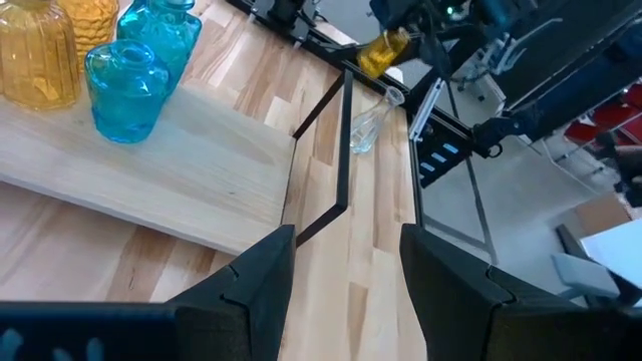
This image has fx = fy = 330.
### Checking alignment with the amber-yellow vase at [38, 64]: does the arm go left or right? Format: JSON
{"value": "left"}

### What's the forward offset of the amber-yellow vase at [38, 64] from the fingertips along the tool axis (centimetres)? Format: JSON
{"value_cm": 19.9}

